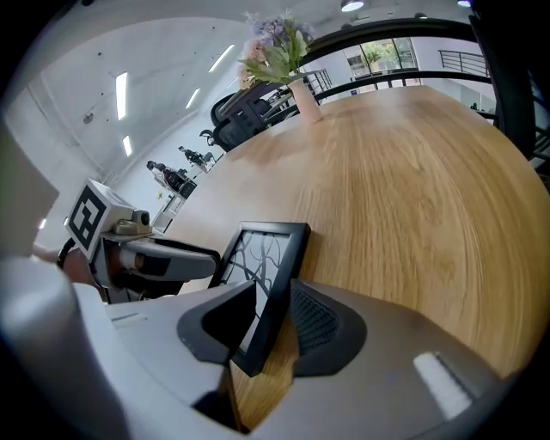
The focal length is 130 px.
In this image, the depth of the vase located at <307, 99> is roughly 278 mm.
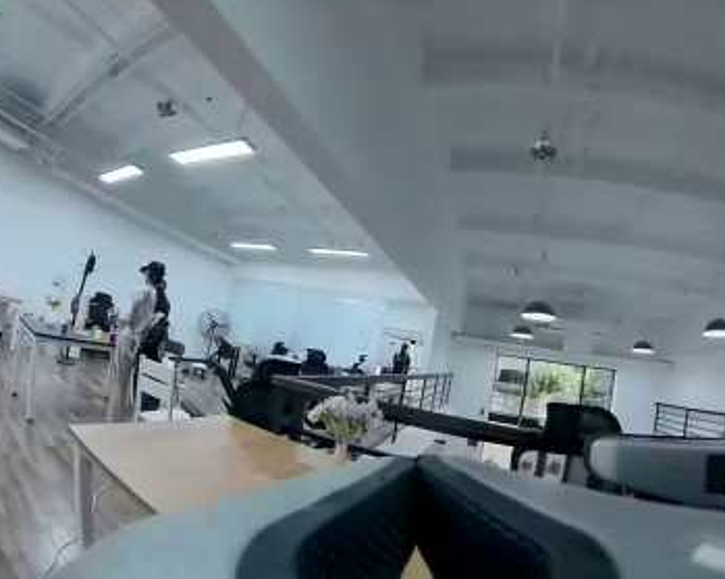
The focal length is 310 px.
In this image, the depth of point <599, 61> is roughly 1800 mm.
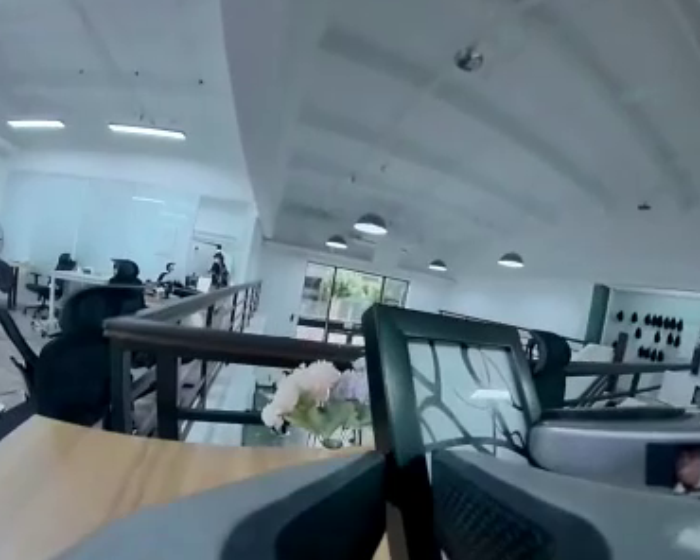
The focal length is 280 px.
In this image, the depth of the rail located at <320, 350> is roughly 786 mm.
